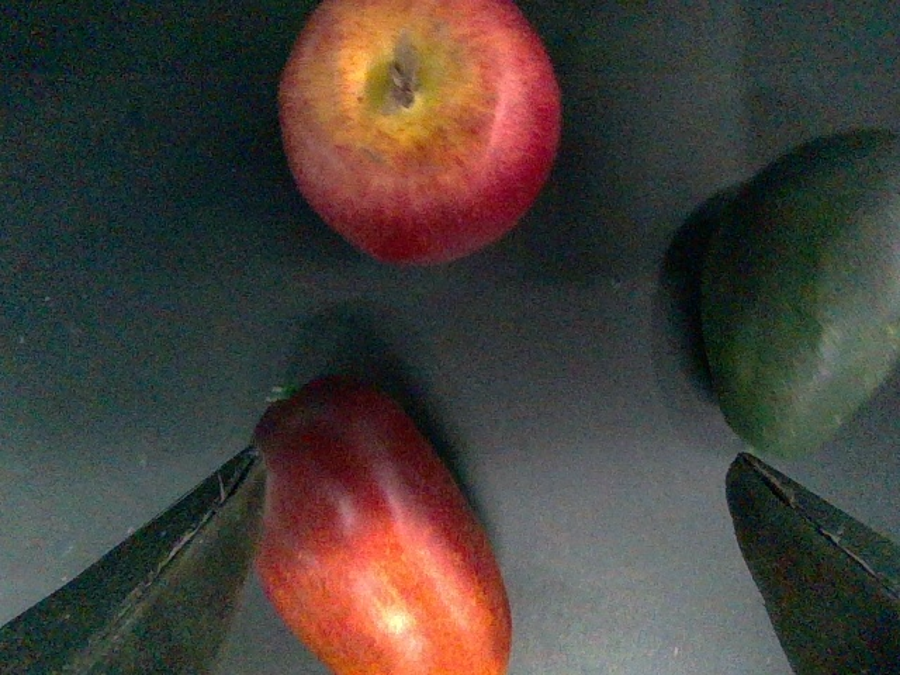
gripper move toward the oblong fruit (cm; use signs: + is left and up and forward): [2.7, -5.2, 2.6]
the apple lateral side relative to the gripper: left
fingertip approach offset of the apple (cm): 6.4
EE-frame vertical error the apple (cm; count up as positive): 4.9
